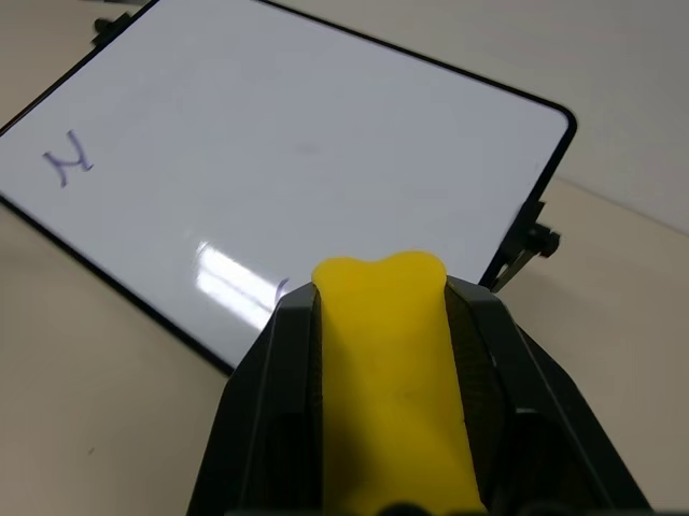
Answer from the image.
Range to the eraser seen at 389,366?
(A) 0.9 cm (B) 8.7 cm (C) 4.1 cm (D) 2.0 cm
(B)
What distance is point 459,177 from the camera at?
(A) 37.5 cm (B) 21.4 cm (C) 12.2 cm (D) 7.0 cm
(B)
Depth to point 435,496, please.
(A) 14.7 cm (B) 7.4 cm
(B)
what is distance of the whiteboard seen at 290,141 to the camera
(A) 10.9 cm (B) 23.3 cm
(B)
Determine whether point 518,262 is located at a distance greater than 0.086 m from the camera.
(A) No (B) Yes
(B)
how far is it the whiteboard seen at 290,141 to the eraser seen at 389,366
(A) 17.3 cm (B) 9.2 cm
(A)
